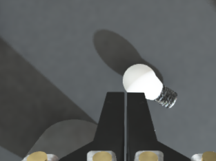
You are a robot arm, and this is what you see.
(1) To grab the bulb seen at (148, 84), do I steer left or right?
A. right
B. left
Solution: A.
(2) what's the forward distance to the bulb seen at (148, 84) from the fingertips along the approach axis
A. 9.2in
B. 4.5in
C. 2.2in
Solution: C.
